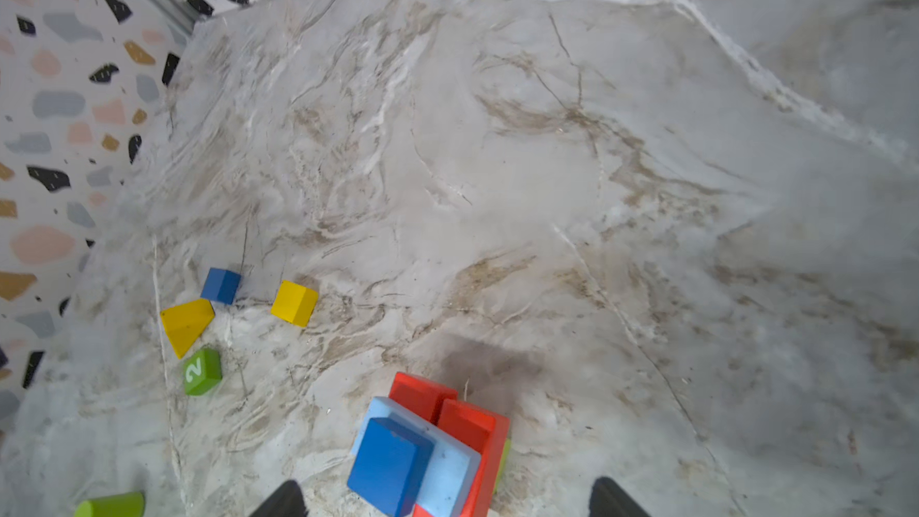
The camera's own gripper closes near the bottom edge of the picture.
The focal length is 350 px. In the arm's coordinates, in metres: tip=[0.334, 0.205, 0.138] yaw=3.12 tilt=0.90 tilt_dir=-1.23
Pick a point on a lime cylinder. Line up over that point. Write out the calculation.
Lime cylinder: pixel (108, 516)
Where the gripper would land: (530, 466)
Offset right in the image ≈ -0.356 m
Offset up in the image ≈ -0.044 m
Image right, in the arm's axes = (cos(yaw), sin(yaw)) = (cos(3.12), sin(3.12)) = (-1.000, 0.022)
Image up, in the arm's axes = (-sin(yaw), cos(yaw)) = (-0.022, -1.000)
Move = offset right · image right + offset up · image up = -0.356 · (-1.000, 0.022) + (-0.044) · (-0.022, -1.000) = (0.357, 0.036) m
Goal = tip + move = (0.334, 0.205) + (0.357, 0.036) = (0.691, 0.241) m
Distance to move = √(0.357² + 0.036²) = 0.359 m
Already lined up (within 0.02 m)? 0.359 ≥ 0.02, so no
